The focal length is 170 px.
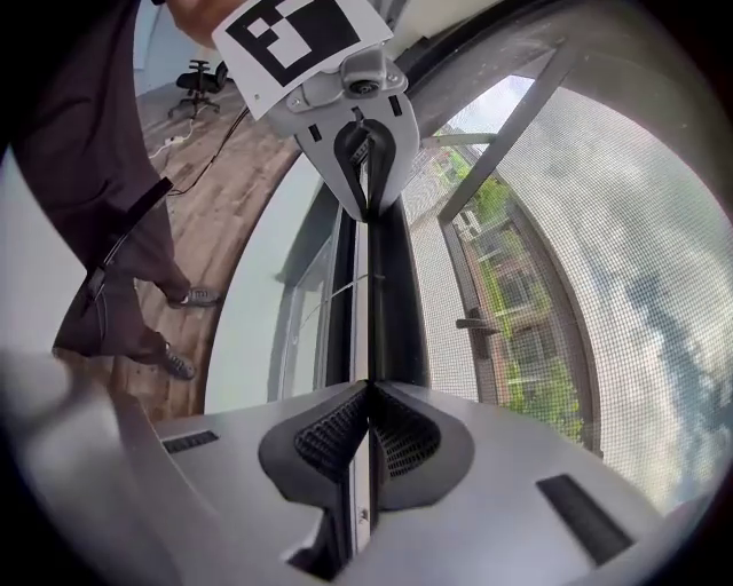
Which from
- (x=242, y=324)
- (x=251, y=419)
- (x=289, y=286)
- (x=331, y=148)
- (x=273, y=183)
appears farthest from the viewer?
(x=273, y=183)

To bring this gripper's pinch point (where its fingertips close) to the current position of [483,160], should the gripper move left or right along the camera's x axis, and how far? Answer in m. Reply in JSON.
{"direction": "right", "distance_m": 0.307}

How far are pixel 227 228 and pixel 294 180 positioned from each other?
0.823 metres

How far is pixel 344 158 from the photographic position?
119 mm

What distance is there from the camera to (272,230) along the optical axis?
3.555 ft

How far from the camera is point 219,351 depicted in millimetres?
687

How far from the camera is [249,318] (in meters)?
0.833

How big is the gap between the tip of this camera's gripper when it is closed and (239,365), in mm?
954

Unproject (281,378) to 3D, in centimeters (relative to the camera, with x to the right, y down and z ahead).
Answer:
(-48.5, 45.1, 84.1)

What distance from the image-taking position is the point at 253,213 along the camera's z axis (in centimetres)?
110.7

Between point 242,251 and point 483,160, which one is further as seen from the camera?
point 242,251

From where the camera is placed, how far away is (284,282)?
1.023 metres

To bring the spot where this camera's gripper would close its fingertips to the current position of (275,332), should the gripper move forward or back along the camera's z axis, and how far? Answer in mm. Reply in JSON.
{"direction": "forward", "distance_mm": 796}

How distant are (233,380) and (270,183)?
5.238 ft

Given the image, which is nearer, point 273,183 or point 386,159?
point 386,159

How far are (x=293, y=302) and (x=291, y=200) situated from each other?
2.987ft

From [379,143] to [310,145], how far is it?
58 mm

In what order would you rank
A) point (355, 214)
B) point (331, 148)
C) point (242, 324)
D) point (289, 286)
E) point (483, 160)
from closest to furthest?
point (331, 148), point (355, 214), point (483, 160), point (242, 324), point (289, 286)

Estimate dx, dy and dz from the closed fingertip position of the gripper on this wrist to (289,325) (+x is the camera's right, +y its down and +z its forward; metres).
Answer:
(-0.466, 0.119, 0.853)

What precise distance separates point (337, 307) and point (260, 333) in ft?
2.816

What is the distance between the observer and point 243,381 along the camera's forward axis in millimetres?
716

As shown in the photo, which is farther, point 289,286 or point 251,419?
point 289,286

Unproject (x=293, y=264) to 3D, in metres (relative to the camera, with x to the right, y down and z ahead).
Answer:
(-0.413, -0.173, 0.893)

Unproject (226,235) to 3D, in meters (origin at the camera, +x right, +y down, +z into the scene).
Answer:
(-0.973, -0.419, 0.942)

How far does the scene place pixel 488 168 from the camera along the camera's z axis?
1.128 ft

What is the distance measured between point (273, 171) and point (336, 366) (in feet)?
6.522

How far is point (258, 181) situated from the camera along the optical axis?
1225 mm
